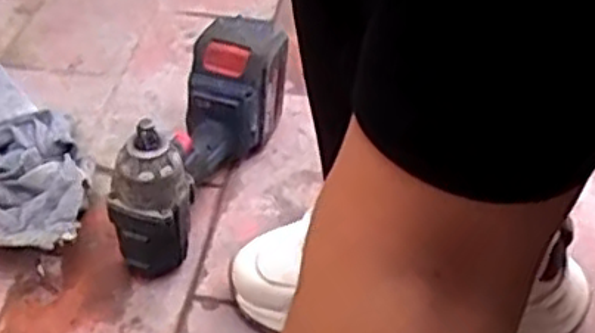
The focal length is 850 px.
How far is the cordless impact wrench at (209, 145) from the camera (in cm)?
78.7
